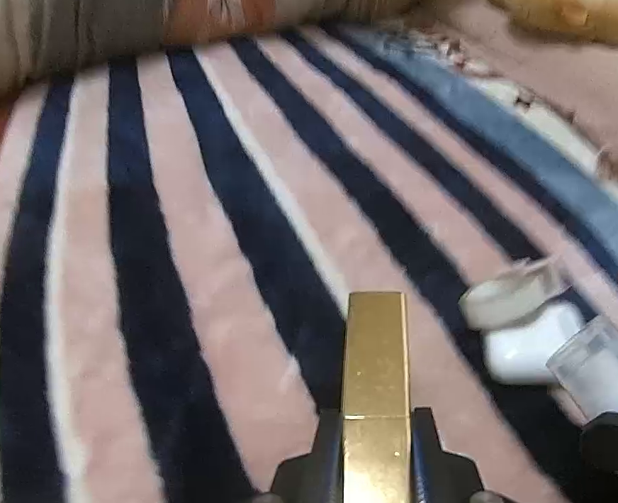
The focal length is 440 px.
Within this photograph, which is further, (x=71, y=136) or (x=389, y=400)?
(x=71, y=136)

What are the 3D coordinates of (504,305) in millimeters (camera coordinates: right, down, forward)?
(86, 23, 178)

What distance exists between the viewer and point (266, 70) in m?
0.41

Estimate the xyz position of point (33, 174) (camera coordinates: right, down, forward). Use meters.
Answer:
(-0.206, -0.063, 0.274)

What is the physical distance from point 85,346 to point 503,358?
0.18 m

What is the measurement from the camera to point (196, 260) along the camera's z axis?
0.703 feet

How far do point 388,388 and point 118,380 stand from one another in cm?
11.6

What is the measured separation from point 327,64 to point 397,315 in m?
0.38

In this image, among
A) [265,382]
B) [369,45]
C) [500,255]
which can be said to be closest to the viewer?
[265,382]

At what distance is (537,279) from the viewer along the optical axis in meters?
0.18

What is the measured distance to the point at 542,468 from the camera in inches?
5.56

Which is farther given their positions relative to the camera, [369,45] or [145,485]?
[369,45]

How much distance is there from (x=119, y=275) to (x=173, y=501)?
115 millimetres

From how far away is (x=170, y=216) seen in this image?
24.0 centimetres

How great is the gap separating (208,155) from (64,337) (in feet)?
0.52

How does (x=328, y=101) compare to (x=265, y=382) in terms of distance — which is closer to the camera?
(x=265, y=382)

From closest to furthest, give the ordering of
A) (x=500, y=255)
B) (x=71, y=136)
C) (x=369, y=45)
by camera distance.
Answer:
(x=500, y=255) → (x=71, y=136) → (x=369, y=45)

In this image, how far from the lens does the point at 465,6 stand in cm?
53.3

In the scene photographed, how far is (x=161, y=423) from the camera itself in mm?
151

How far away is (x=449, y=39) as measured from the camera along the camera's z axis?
533 millimetres

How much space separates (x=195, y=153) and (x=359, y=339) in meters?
0.21

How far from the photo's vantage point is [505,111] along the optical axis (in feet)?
1.27

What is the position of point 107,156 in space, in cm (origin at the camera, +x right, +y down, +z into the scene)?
(-14.7, -7.2, 28.8)
